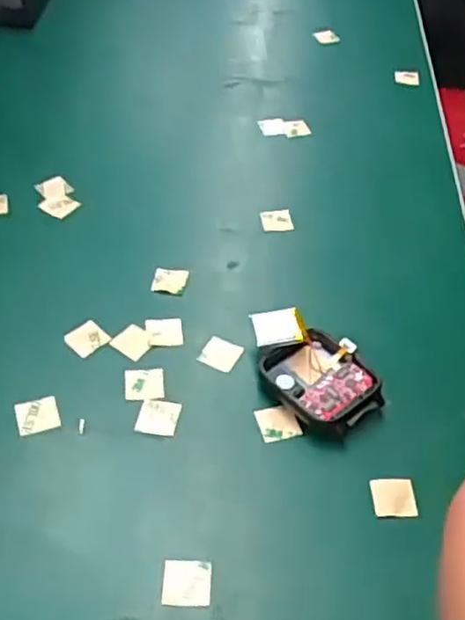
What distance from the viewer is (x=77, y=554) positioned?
0.750 feet

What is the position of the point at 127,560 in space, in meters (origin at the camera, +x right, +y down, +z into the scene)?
(-0.035, 0.085, 0.227)

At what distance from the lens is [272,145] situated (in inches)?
15.79

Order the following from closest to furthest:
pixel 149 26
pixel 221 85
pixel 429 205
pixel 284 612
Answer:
pixel 284 612, pixel 429 205, pixel 221 85, pixel 149 26

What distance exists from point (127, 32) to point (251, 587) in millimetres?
389

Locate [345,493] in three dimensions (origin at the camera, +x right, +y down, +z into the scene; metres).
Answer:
(0.042, 0.068, 0.246)

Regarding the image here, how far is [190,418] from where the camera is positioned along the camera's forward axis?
0.268 metres

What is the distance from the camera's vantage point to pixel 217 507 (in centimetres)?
24.0

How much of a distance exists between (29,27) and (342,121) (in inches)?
9.19

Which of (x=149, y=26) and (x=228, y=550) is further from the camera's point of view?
(x=149, y=26)

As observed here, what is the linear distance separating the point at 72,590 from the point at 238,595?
2.14 inches

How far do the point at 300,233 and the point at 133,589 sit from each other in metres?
0.196

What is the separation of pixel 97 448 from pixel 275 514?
0.236 ft

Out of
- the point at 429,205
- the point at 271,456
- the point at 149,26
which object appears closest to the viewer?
the point at 271,456

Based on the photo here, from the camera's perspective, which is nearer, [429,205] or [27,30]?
[429,205]

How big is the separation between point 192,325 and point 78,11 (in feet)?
1.011

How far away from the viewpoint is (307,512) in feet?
0.789

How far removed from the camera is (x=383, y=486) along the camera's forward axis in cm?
24.8

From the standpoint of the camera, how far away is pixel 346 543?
0.232 m

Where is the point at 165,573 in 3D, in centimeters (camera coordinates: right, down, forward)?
(-2.2, 8.8, 22.4)

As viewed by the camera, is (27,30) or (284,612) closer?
(284,612)

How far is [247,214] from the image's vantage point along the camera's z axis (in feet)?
1.162

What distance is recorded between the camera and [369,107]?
429 mm
